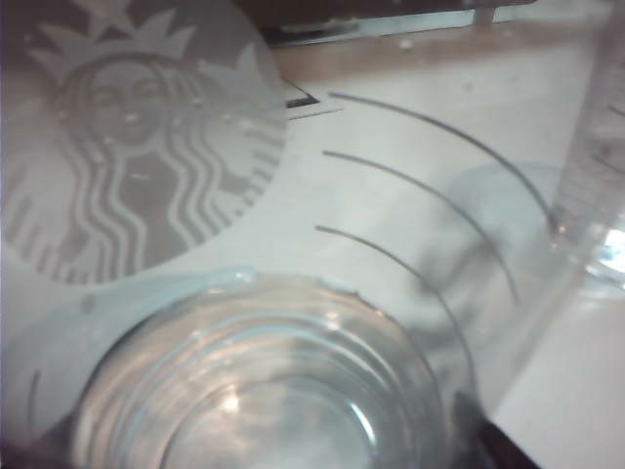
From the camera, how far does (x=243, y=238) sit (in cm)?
19.0

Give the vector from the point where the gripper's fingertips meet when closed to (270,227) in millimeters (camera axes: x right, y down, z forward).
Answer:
(-13, -42, 102)

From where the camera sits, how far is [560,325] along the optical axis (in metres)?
0.158

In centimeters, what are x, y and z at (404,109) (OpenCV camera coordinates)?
(6.1, -9.2, 32.3)

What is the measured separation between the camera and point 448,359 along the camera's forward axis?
143 millimetres

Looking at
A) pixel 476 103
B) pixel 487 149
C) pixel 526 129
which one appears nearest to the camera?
pixel 487 149

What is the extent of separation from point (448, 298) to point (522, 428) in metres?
0.052

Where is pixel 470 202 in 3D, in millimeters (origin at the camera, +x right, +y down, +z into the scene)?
(74, -16, 221)

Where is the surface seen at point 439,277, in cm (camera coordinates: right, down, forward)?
(4.7, 1.7, 17.4)

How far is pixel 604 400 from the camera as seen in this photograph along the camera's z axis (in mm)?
134

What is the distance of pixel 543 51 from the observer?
1.571 feet

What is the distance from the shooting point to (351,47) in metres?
0.452

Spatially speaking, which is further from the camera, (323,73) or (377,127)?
(323,73)

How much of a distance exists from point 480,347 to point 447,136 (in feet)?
0.572

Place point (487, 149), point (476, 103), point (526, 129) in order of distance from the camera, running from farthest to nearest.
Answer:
point (476, 103)
point (526, 129)
point (487, 149)

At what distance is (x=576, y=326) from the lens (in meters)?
0.157

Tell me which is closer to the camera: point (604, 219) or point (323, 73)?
point (604, 219)

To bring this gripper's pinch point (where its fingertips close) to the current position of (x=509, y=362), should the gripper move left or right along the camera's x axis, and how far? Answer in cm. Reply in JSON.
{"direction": "right", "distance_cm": 7.0}

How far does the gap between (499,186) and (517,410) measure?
13.7 cm

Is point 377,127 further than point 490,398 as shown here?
Yes

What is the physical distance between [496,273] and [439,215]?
4.2 centimetres

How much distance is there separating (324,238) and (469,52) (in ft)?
1.186

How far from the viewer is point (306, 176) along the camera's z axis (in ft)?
0.771

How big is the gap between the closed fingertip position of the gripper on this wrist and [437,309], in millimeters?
84

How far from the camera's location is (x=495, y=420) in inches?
4.97

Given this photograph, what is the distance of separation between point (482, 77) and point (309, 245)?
0.960 ft
